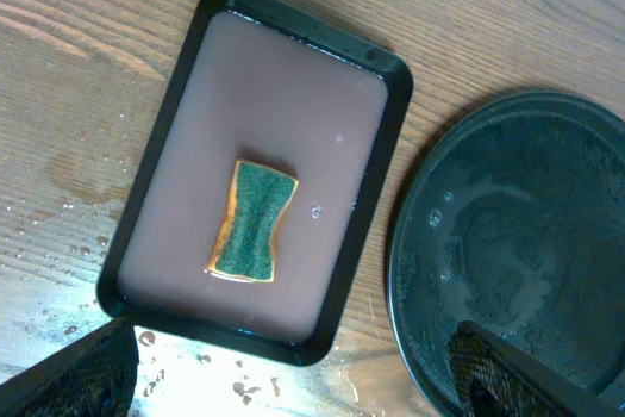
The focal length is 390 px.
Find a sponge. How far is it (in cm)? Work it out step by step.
Pixel: (261, 191)
Edge pixels: (238, 280), (269, 168)
Size in the image = √((269 - 238)² + (280 - 168)²) = 116 px
Real size ≈ 9.6 cm
Distance from the camera = focal length · real size / size in the image = 390 · 9.6 / 116 = 32.3 cm
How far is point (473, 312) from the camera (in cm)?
38.3
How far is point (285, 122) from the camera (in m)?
0.340
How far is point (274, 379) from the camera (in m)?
0.343
